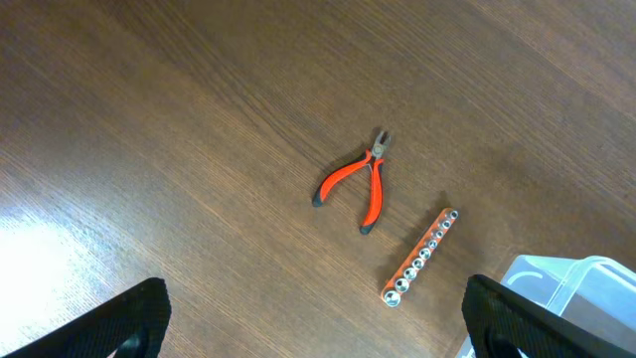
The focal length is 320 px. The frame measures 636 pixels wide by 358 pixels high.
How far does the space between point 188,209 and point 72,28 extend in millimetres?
245

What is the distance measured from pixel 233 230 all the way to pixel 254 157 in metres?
0.081

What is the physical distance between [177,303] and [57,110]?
0.247 metres

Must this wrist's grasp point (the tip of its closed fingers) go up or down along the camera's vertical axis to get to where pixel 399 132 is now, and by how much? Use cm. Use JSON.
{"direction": "up", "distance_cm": 8.7}

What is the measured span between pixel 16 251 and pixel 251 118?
28.0cm

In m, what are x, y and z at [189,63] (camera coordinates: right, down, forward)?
(-0.146, -0.131, 0.360)

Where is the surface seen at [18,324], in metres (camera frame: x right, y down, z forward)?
(-0.306, 0.146, 0.325)

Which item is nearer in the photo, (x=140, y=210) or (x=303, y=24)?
(x=140, y=210)

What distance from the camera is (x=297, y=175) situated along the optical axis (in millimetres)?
351

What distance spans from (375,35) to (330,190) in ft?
0.615

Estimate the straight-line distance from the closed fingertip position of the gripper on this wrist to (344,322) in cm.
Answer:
26.9

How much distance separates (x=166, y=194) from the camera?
1.126 feet

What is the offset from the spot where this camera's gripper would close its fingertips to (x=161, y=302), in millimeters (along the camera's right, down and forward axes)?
(-44, 1, -3)

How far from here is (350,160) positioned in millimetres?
355

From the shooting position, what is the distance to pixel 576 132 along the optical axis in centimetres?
37.0

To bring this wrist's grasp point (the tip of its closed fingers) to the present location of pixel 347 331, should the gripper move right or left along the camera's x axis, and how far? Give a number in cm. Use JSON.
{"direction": "right", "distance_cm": 3.0}

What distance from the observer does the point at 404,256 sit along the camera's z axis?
0.346 m

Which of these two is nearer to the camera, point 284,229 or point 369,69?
point 284,229

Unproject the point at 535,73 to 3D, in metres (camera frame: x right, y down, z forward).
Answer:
(0.253, -0.126, 0.376)

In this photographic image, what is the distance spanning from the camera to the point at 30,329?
0.325m

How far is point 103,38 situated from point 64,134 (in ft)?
0.381

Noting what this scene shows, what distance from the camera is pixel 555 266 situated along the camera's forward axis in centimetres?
28.6

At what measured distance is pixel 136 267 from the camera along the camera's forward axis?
1.099 ft

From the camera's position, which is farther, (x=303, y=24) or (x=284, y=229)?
(x=303, y=24)

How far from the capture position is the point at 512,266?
348 mm
